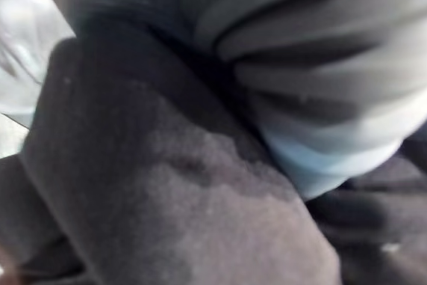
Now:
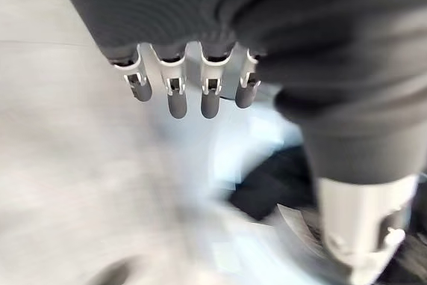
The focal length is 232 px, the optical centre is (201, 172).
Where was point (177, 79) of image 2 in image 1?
moved
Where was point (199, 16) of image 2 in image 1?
moved
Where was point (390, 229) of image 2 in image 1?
moved
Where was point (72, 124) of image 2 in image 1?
out of view
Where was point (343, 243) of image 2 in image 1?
moved
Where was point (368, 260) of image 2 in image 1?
moved
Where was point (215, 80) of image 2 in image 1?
moved
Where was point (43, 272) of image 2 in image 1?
out of view
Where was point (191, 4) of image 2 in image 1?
moved
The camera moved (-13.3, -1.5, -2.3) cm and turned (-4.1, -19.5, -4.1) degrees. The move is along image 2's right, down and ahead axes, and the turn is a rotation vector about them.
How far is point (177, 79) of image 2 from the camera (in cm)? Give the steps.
Same point in image 1: it moved, so can't triangulate
Depth by eye: about 14.6 cm
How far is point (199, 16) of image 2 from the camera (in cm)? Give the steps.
Same point in image 1: it moved, so can't triangulate
Depth by eye: about 6.6 cm
